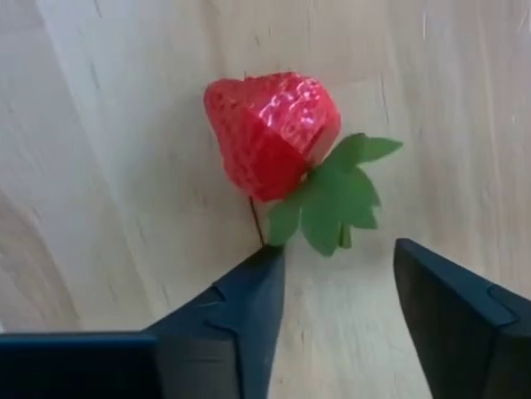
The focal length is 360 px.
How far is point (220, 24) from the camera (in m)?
0.097
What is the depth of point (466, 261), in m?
0.116
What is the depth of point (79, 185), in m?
0.102
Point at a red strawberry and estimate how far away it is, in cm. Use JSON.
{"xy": [272, 111], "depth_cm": 8.2}
